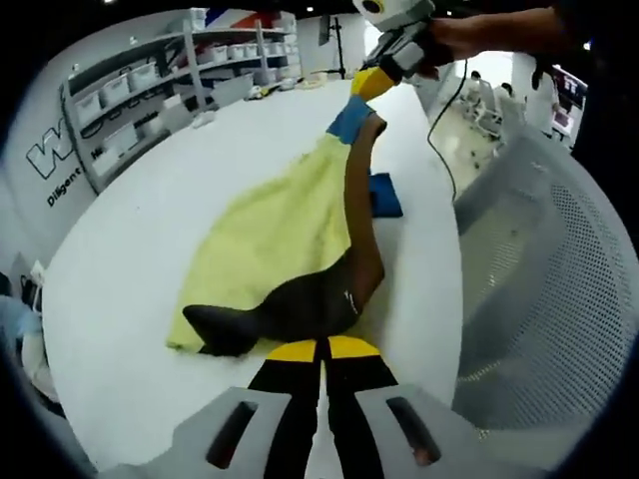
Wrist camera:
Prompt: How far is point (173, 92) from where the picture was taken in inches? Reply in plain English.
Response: The camera is 69.5 in from point (173, 92).

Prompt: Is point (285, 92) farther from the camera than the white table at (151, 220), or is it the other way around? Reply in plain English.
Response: Point (285, 92) lies farther out.

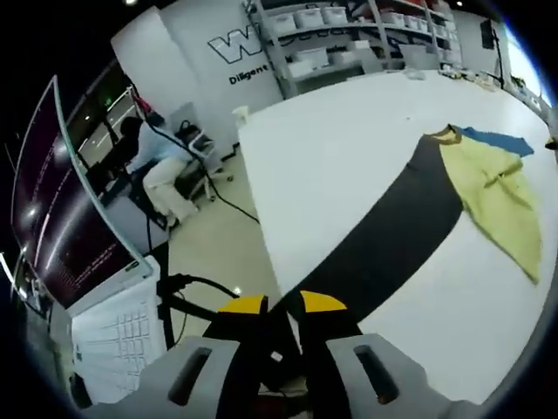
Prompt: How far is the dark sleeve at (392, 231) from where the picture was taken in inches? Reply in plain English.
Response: The camera is 9.0 in from the dark sleeve at (392, 231).

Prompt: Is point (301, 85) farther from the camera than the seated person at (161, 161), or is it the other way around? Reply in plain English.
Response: Point (301, 85) lies farther out.

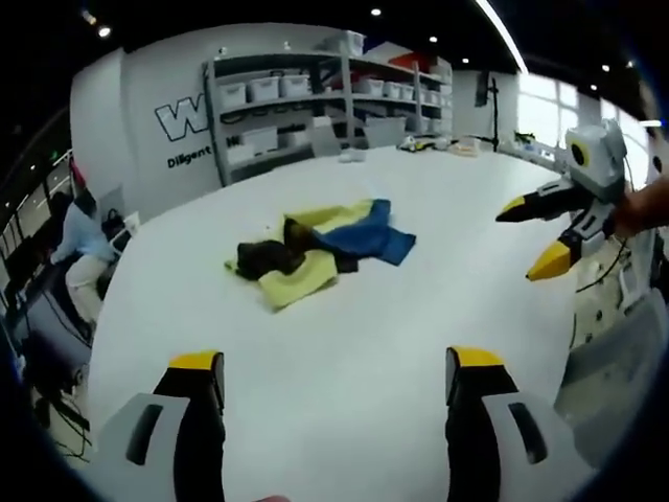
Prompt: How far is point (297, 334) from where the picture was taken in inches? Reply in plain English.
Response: The camera is 9.8 in from point (297, 334).

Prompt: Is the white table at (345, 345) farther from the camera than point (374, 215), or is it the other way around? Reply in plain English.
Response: Point (374, 215) lies farther out.

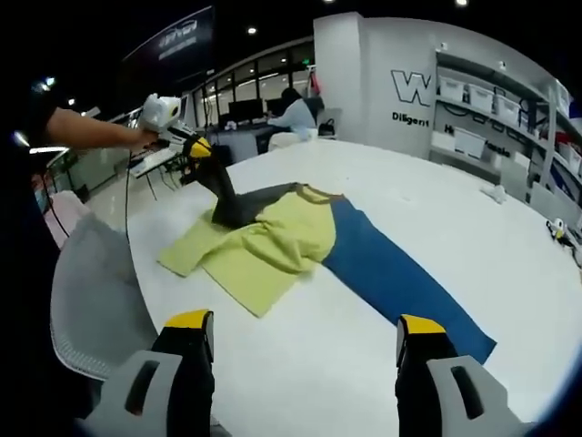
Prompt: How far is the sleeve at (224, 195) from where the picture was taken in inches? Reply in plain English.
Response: The camera is 15.2 in from the sleeve at (224, 195).

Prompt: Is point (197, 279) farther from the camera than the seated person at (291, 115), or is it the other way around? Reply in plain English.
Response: The seated person at (291, 115) lies farther out.

